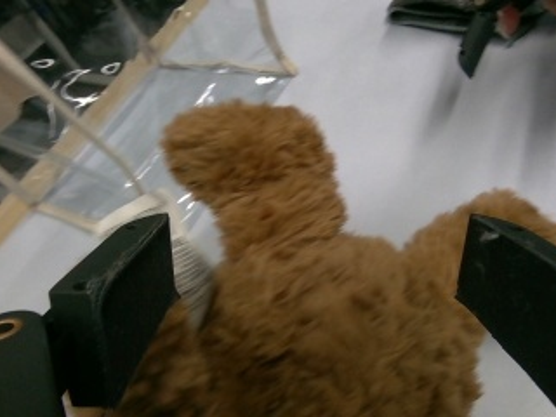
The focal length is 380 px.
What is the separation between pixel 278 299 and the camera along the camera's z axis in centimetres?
15.1

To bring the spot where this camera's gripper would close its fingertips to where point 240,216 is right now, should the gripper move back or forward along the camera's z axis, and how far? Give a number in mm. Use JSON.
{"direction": "forward", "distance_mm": 61}

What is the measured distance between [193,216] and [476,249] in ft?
0.920

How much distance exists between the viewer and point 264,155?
178mm

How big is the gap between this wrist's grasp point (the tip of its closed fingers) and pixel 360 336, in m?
0.057

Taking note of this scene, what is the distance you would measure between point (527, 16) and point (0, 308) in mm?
563

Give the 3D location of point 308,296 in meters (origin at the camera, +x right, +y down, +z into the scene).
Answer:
(0.012, 0.035, 0.151)

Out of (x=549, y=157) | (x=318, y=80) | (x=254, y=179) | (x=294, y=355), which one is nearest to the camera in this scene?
(x=294, y=355)

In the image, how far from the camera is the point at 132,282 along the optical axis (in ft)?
0.246

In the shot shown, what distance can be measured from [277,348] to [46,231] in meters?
0.338

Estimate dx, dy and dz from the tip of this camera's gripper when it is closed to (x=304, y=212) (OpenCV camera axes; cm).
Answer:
(0.1, -0.5, 6.1)

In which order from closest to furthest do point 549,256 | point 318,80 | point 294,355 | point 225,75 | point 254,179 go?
1. point 549,256
2. point 294,355
3. point 254,179
4. point 318,80
5. point 225,75

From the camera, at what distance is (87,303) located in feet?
0.202

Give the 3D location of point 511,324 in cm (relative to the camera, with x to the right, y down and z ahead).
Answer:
(5.1, 2.5, 8.1)

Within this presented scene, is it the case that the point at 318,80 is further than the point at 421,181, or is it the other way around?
the point at 318,80

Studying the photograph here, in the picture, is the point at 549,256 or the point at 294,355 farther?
the point at 294,355

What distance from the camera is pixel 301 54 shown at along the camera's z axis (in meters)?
0.437

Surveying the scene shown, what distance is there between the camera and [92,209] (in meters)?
0.385

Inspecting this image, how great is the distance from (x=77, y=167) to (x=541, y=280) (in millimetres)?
461

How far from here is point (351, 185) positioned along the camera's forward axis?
31.5cm

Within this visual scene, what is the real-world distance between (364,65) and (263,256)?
306 millimetres

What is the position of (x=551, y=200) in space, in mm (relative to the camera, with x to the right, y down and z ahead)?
(193, -5, 262)

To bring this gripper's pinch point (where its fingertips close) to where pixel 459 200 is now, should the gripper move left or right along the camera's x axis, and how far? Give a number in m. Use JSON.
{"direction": "right", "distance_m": 0.126}

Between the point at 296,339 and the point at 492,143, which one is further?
the point at 492,143

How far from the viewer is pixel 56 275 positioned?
13.59 inches

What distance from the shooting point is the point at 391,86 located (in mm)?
370
